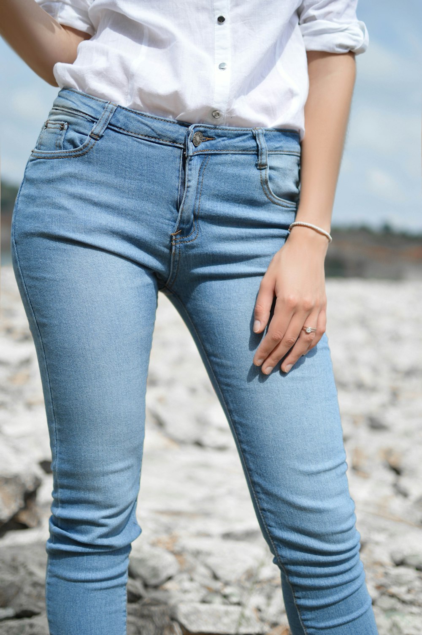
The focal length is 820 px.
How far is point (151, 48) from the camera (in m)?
1.083
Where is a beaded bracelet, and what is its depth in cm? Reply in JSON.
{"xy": [312, 227], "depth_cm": 109.4}
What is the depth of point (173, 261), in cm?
106.7
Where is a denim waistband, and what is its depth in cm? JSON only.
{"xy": [182, 128], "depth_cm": 105.9}
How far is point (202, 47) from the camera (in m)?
1.073
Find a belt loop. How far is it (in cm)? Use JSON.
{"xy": [261, 148], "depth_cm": 106.4}
